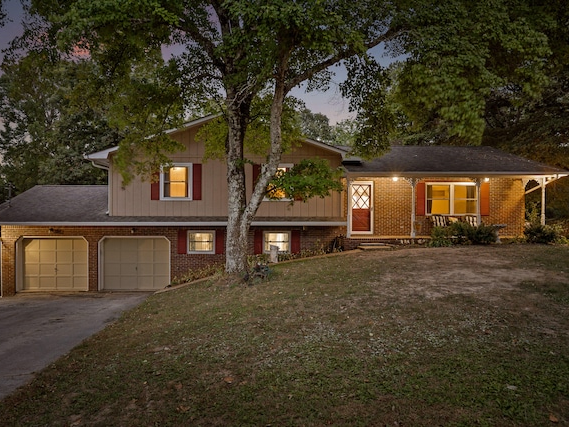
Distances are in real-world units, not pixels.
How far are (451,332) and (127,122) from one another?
36.1ft

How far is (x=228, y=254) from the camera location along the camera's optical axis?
429 inches

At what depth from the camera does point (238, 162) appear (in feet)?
34.8

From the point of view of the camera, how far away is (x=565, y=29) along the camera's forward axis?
10.6 m

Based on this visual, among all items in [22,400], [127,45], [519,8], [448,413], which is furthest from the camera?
[127,45]

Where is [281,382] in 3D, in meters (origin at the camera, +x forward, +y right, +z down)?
(4.79, -0.04, 2.17)

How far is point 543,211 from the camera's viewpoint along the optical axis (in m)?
16.3

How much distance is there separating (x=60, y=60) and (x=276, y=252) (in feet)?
30.7

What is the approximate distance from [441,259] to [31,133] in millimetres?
31013

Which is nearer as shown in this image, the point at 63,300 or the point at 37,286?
the point at 63,300

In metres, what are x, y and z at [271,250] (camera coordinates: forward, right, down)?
(13.89, -0.49, 1.38)

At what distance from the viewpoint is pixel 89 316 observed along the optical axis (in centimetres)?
986

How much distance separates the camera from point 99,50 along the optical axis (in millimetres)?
10796

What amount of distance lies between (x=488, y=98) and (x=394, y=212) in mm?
11197

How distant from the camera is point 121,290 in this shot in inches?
619

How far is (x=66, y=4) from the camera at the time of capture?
9.84m

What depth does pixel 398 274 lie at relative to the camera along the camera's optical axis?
31.9ft

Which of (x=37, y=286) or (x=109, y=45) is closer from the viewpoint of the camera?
(x=109, y=45)

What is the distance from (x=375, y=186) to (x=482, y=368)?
40.5ft

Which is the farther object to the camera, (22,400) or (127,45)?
(127,45)

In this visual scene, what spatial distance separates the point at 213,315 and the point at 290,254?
7393 mm

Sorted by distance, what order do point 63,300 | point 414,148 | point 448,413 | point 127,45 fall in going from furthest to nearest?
point 414,148, point 63,300, point 127,45, point 448,413

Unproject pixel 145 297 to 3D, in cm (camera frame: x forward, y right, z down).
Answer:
(1278, -482, 291)
